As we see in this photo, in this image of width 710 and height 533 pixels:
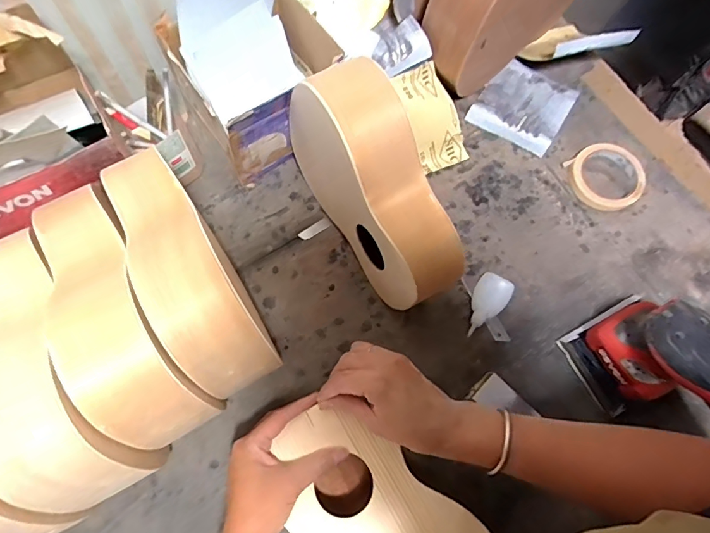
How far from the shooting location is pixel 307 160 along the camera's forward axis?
55.9 centimetres

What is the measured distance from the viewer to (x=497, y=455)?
0.399 meters

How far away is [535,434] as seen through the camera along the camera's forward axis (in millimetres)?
397

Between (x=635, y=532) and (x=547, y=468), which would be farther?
(x=547, y=468)

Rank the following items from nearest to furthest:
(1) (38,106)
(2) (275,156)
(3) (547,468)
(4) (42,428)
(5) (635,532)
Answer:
1. (5) (635,532)
2. (4) (42,428)
3. (3) (547,468)
4. (1) (38,106)
5. (2) (275,156)

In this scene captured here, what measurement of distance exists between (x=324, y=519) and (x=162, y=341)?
23.7 centimetres

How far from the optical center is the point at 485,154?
0.644 meters

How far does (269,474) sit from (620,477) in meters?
0.299

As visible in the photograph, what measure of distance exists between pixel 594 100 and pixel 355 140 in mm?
471

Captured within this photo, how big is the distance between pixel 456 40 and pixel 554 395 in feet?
1.472

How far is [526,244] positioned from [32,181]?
0.592 m

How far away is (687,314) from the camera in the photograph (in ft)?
1.519

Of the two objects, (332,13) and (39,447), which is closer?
(39,447)

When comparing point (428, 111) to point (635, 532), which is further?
point (428, 111)

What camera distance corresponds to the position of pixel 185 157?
0.550 meters

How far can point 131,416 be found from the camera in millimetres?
348

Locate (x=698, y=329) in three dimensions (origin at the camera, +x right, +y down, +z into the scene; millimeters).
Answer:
(342, 63, 457)

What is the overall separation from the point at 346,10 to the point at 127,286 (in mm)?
420

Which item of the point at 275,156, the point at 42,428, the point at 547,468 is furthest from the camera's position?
the point at 275,156

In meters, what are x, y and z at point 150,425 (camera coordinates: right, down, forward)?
(-0.176, 0.135, 0.372)

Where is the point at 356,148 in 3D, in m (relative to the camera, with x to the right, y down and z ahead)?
(0.001, -0.111, 0.417)

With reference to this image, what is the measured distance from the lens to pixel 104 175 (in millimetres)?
436

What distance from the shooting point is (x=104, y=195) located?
433 mm
